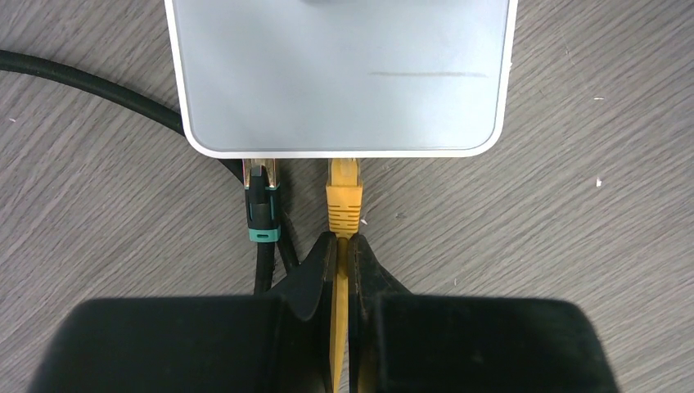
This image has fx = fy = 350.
Operator: Give the depth of the point at (644,56) relative to the camera. In metres, please.
Robot: 0.124 metres.
Operator: Say how far the point at (10,281) is from the point at (30,168). In metres, please.
Robot: Roughly 0.061 metres in a straight line.
Operator: What's the distance from my viewpoint to the point at (641,128)? In metres, please.
Robot: Maybe 0.132 metres.
Operator: Give the depth of the point at (30,168) relative to the camera. In metres, please.
Robot: Around 0.146 metres.
Operator: What's the depth to the point at (10,281)? In metres, please.
Robot: Around 0.164 metres.
Operator: Estimate depth: the point at (210,33). In metres, please.
Robot: Its depth is about 0.106 metres.
Operator: What's nearer the camera in this picture, the point at (626,322) or the point at (552,70)?
Robot: The point at (552,70), I think.
Operator: Estimate the distance that separates the point at (641,128) and the point at (626,322). In metres, please.
Robot: ~0.090 metres
